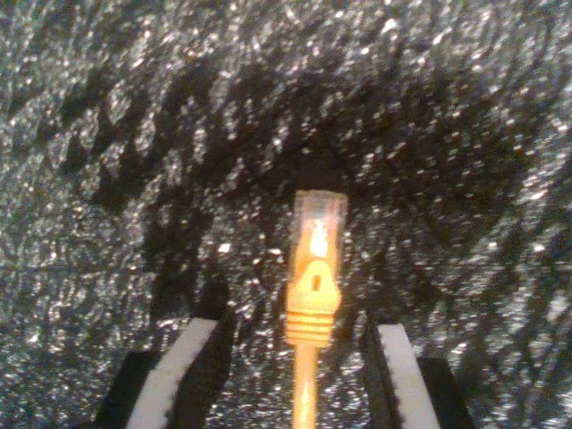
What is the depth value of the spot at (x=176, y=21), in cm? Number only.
12.2

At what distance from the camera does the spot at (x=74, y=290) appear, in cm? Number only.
14.6

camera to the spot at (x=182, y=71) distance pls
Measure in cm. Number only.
12.6

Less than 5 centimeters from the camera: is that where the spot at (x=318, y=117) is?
No

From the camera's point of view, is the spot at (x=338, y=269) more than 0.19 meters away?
No

